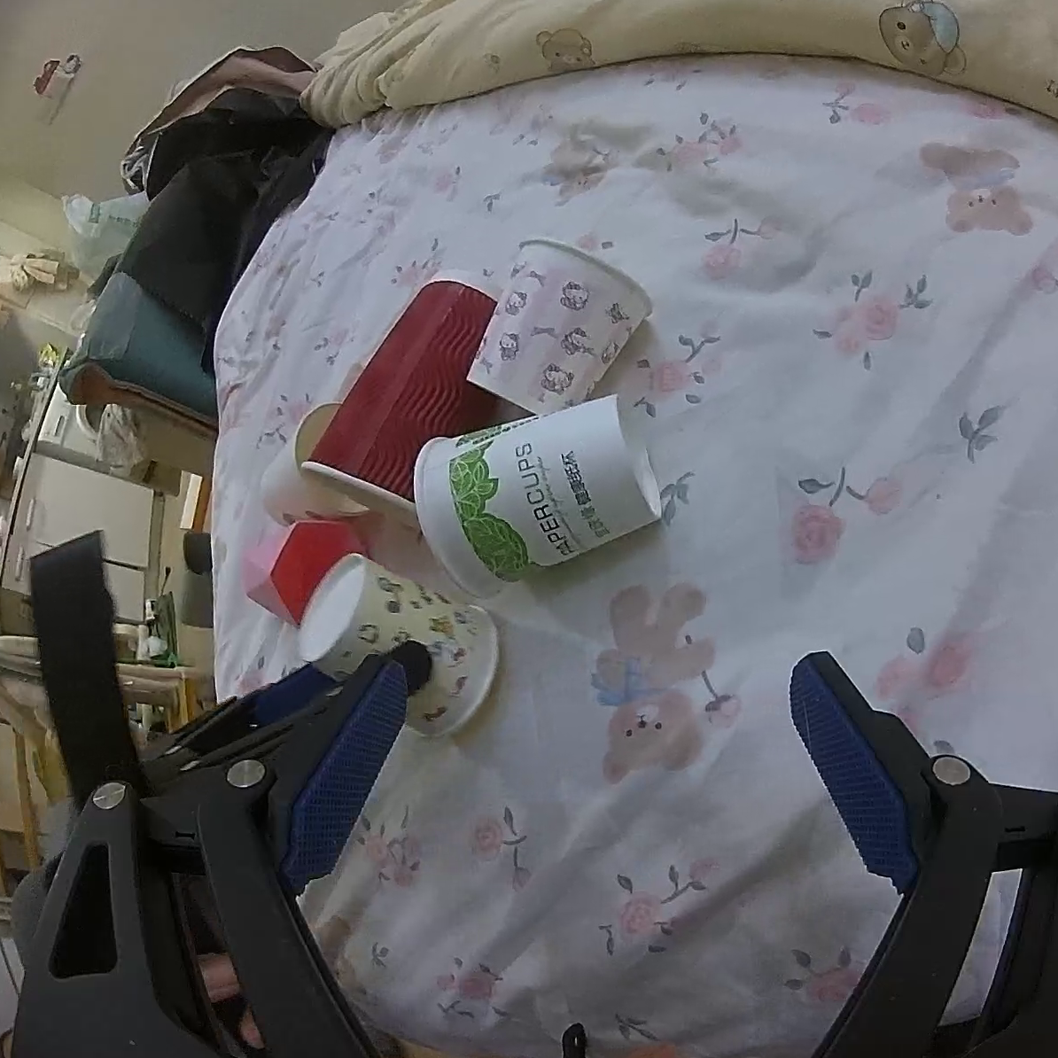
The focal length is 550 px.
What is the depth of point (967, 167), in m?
0.173
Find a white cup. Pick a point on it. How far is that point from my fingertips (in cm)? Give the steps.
Where the fingertips would meet: pixel (602, 664), depth ≈ 12.9 cm
White cup: pixel (567, 309), depth ≈ 21.7 cm
Ahead = object depth - fingertip depth = 21.7 - 12.9 = 8.8 cm
Right of the fingertips ≈ -1.4 cm
Down from the fingertips ≈ -12.2 cm
Straight-line distance = √(ahead² + right² + down²) = √(8.8² + (-1.4)² + (-12.2)²) = 15.1 cm
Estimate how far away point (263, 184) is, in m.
0.761
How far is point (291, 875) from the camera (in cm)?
5.6
